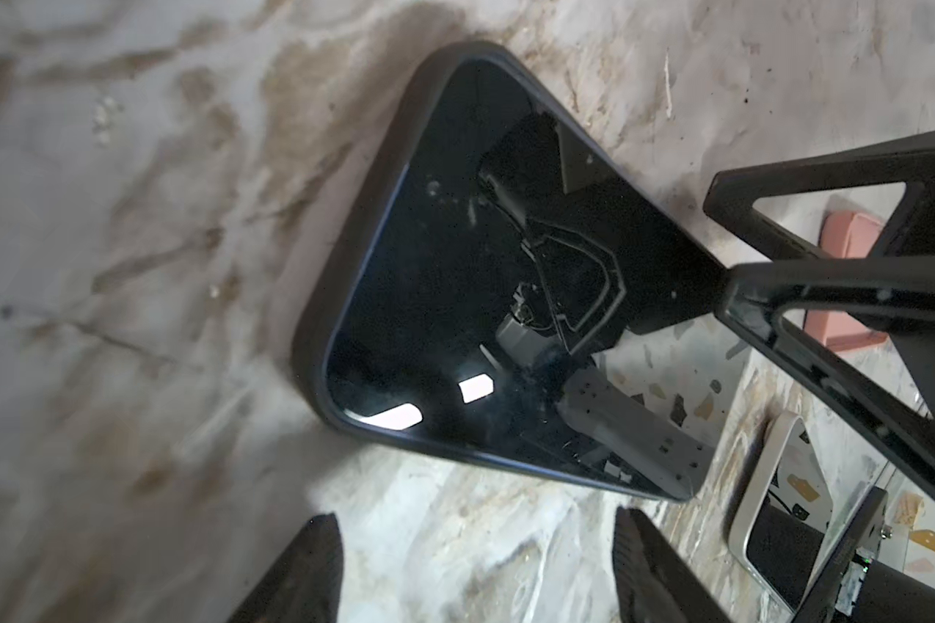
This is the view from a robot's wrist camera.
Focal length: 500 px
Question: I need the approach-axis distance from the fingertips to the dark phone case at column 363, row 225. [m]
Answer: 0.023 metres.

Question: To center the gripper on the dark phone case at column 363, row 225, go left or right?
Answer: Left, that's it.

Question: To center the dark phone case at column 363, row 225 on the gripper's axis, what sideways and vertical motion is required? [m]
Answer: It's 0.020 metres left and 0.052 metres up in the gripper's frame.

